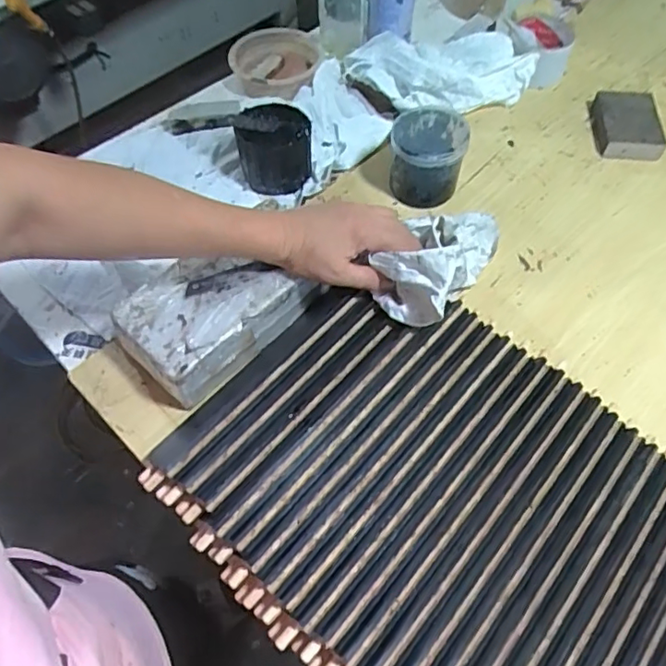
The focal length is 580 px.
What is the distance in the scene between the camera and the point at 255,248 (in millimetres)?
500

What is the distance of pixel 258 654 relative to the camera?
1.141 metres

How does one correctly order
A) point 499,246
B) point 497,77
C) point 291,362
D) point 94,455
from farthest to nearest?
point 94,455, point 497,77, point 499,246, point 291,362

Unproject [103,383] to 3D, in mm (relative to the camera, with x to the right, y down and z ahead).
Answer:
(-215, 47, 547)

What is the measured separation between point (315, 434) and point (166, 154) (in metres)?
0.473

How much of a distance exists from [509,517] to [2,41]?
1.124m

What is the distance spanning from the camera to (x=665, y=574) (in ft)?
1.352

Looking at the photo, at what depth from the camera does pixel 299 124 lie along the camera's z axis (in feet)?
2.196

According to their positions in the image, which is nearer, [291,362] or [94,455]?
[291,362]

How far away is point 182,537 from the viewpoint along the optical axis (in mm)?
1309

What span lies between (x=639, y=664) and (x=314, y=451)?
0.857 ft

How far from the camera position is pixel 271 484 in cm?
44.9

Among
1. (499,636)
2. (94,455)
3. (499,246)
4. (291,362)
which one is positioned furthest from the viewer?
(94,455)

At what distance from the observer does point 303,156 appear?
658 mm

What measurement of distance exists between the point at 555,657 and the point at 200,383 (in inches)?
13.28

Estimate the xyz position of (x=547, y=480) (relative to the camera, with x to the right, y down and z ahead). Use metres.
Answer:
(0.165, 0.114, 0.451)

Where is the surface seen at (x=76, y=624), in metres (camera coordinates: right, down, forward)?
(-0.170, 0.193, 0.387)

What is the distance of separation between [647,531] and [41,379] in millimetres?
1394

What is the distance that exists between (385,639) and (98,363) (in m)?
0.357

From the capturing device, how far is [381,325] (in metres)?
0.535

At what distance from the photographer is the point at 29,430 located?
1.431m

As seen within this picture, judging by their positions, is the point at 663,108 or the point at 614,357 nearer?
the point at 614,357

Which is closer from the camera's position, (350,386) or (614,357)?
(350,386)
